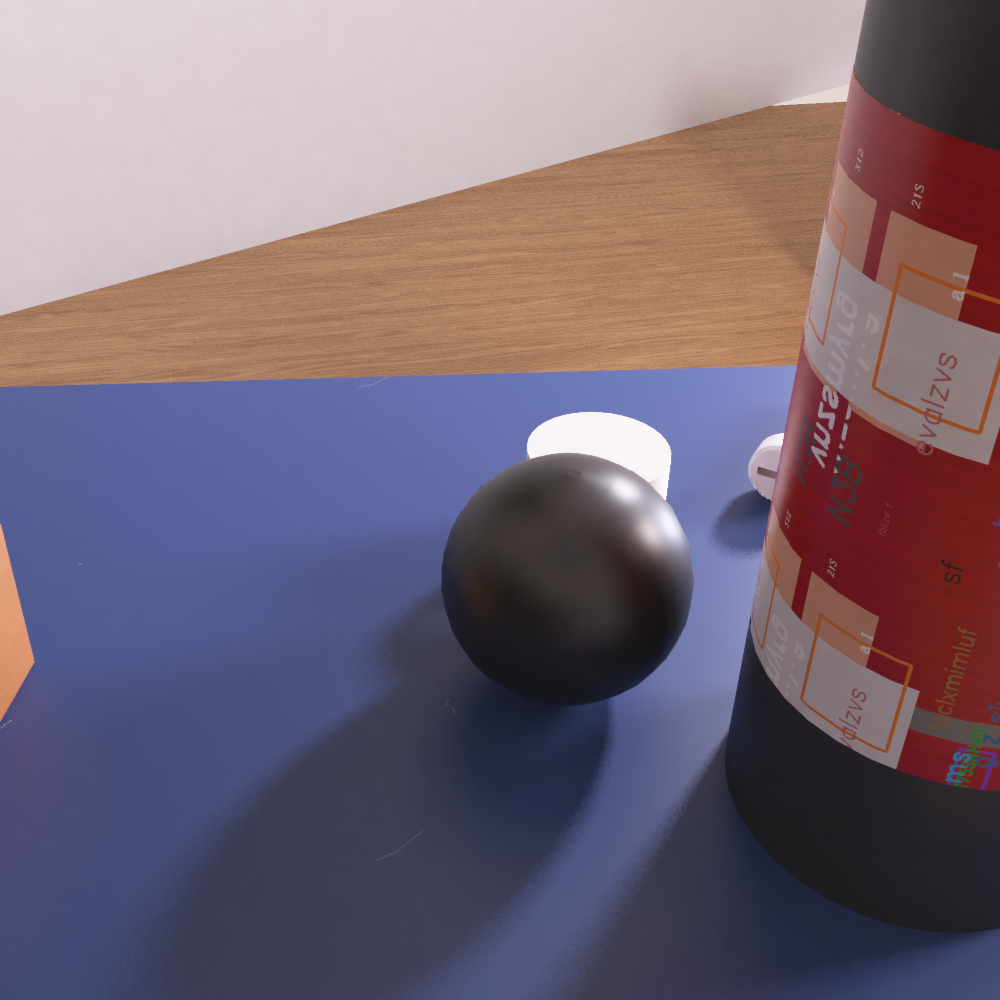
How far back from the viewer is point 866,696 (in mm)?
219

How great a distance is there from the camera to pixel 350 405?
39.8cm

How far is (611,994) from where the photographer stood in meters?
0.229

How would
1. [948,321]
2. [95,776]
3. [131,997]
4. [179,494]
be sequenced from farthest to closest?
[179,494], [95,776], [131,997], [948,321]

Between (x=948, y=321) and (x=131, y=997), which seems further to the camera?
(x=131, y=997)

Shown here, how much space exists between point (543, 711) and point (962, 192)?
0.158m

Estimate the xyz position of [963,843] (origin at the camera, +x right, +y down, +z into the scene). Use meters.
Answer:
(0.084, 0.062, 0.228)

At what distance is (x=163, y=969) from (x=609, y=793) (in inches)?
3.80

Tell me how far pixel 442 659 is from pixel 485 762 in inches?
1.37

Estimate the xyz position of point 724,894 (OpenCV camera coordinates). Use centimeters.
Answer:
(4.4, 7.8, 24.8)

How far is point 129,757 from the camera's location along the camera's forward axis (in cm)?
27.3

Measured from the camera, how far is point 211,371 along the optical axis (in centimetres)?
327.7

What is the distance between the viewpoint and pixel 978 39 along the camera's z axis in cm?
16.1

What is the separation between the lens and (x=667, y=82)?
4805 mm

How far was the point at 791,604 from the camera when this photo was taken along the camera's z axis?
22.9 cm

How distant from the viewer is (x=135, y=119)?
3491 mm

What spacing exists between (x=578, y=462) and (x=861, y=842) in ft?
0.314

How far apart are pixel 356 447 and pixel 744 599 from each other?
4.98 inches

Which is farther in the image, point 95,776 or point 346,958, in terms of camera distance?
point 95,776

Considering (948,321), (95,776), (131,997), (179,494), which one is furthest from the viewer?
(179,494)

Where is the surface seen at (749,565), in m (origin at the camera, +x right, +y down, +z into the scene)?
(0.067, 0.018, 0.336)

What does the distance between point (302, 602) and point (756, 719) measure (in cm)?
12.3
